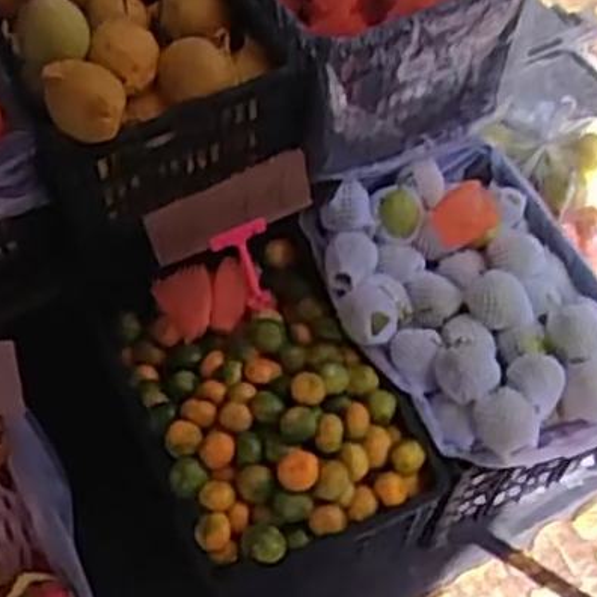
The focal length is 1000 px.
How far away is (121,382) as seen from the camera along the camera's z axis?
1.47 m

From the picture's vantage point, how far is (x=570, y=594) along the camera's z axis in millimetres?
1556

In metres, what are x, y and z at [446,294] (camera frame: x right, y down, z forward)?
(0.214, -0.006, 1.465)

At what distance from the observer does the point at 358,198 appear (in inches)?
59.54

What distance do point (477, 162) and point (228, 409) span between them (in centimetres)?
61.2

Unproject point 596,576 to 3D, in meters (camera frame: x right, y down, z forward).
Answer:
(0.452, 0.423, 1.572)

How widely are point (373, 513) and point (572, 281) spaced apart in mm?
474

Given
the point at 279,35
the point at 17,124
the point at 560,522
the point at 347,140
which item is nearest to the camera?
the point at 17,124

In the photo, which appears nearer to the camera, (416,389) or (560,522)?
(416,389)

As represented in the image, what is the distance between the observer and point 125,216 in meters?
1.36

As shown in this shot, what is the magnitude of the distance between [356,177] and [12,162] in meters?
0.55

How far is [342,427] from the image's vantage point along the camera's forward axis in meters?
1.34

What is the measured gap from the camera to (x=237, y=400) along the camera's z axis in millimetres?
1355

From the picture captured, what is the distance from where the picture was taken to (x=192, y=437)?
51.80 inches

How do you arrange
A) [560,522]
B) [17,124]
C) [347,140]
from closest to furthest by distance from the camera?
1. [17,124]
2. [347,140]
3. [560,522]

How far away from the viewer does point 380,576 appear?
1.57m

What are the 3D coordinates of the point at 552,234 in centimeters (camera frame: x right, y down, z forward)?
(39.3, -10.0, 158.1)

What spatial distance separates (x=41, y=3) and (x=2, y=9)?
0.21m

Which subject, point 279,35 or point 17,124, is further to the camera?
point 279,35

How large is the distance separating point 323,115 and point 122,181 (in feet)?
0.96

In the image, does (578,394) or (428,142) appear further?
(428,142)

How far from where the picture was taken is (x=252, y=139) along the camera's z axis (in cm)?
135.1

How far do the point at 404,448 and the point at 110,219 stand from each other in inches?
19.73
